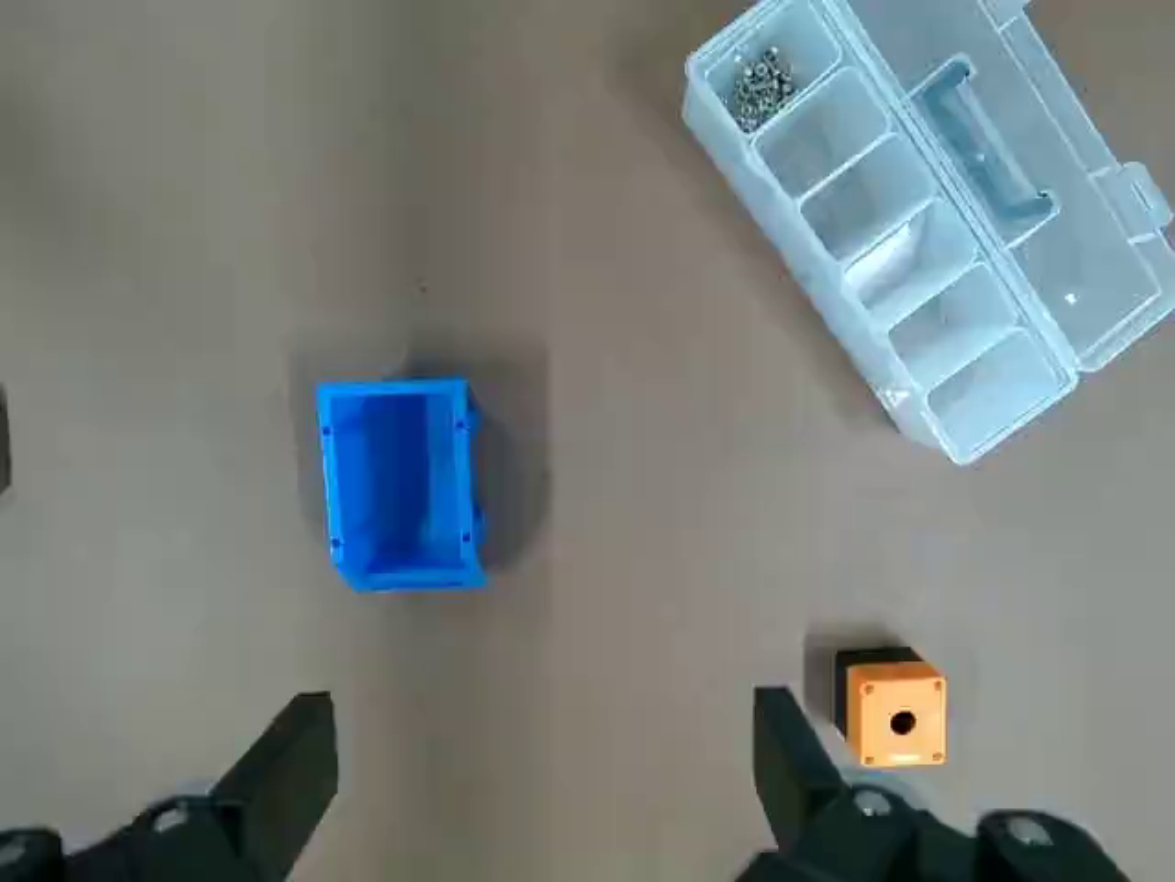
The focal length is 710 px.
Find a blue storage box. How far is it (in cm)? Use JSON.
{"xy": [397, 440], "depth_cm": 61.9}
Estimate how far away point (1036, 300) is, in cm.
50.3
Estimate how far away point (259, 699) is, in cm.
65.2
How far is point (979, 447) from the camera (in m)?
0.519
